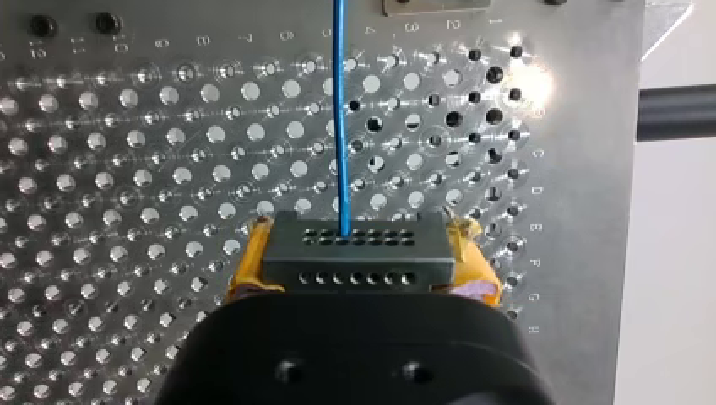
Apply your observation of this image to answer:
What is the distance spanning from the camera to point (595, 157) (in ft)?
0.875

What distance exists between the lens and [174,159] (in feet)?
0.862

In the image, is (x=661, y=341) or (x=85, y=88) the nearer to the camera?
(x=85, y=88)

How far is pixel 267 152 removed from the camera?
0.862ft

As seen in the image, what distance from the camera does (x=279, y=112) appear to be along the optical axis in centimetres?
25.8

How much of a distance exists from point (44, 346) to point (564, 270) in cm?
29.6

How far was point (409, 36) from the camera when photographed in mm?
248

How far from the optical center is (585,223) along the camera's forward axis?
0.277 meters

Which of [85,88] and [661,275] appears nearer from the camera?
[85,88]

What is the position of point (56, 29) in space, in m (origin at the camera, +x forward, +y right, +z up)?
(0.244, -0.145, 0.090)

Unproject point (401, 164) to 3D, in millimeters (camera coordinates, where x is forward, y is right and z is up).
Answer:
(265, 21, 27)

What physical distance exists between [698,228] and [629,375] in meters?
0.106

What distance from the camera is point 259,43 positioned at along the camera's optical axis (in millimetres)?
248

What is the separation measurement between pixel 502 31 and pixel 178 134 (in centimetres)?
16.9

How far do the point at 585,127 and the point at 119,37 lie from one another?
9.28 inches

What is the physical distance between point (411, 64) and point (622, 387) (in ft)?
0.850

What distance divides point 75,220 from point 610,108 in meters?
0.284

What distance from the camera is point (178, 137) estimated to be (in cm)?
25.9

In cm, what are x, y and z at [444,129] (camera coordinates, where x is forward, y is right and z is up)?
(26.1, 4.4, 4.5)

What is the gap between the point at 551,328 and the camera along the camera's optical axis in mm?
293
